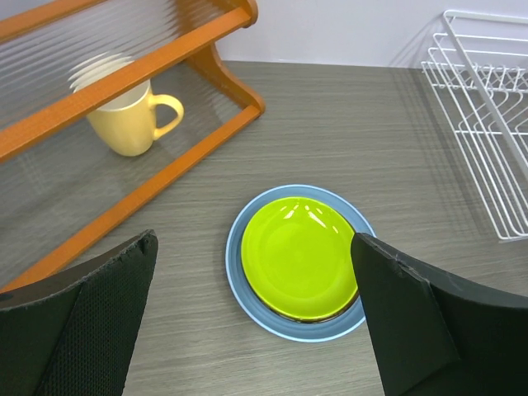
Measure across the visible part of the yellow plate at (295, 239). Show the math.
Physical span ≈ 15.0 cm
Edges: (294, 197), (302, 320)
Span in the image = √((302 − 294)² + (320 − 197)²) = 123 px
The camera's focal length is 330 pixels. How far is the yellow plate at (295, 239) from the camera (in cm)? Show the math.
Distance from the camera = focal length × physical span ÷ span in the image = 330 × 15.0 ÷ 123 = 40.2 cm
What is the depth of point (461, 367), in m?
0.07
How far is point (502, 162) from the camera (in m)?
0.56
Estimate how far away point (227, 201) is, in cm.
44.0
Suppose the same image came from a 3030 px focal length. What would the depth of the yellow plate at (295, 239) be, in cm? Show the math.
Distance from the camera = focal length × physical span ÷ span in the image = 3030 × 15.0 ÷ 123 = 369.5 cm
